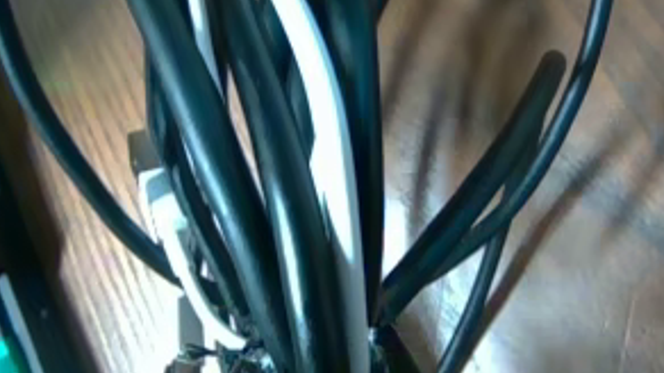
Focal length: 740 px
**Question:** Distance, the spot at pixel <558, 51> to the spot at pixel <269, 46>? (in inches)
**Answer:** 5.0

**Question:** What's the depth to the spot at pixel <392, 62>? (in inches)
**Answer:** 9.3

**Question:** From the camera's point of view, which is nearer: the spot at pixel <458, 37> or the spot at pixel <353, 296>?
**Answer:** spot at pixel <353, 296>

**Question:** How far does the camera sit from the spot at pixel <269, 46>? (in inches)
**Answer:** 3.5

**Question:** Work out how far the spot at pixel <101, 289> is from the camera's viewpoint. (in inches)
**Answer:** 11.3

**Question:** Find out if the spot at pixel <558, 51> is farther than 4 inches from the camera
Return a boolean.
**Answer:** True

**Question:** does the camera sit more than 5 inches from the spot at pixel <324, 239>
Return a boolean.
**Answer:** False

